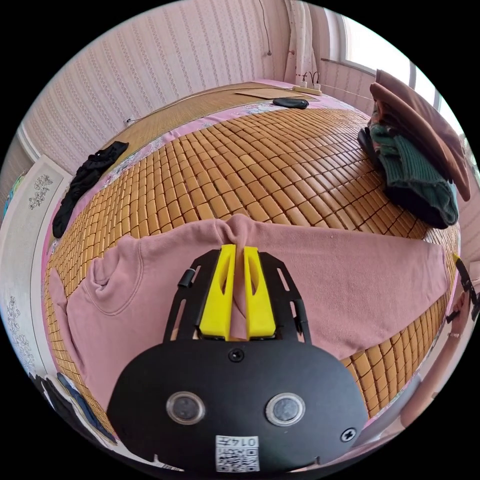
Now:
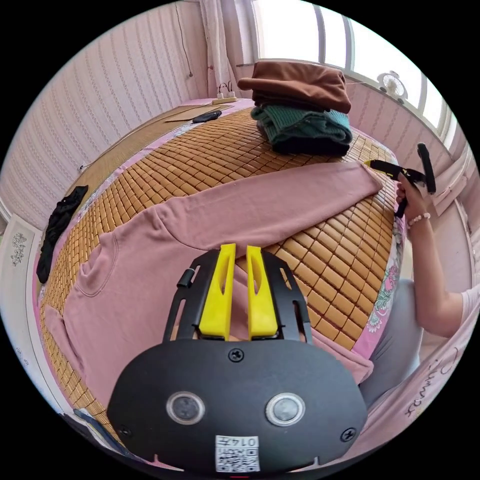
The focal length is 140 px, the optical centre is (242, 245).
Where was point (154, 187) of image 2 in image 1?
[217, 183]
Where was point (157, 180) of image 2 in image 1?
[222, 172]
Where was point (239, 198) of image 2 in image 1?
[347, 266]
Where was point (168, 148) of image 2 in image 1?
[242, 126]
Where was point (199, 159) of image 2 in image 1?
[291, 162]
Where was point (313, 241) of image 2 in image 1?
[390, 347]
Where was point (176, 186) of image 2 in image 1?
[254, 197]
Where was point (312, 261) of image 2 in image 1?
[379, 368]
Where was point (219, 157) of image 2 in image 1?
[320, 171]
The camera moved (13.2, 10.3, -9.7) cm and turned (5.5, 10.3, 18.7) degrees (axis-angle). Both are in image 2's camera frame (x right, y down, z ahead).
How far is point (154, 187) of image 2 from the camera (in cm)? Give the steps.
Match in image 1: (217, 183)
Lens distortion: too large to triangulate
Estimated depth ≈ 34.2 cm
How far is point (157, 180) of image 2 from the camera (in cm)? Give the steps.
Match in image 1: (222, 172)
Lens distortion: too large to triangulate
Estimated depth ≈ 35.8 cm
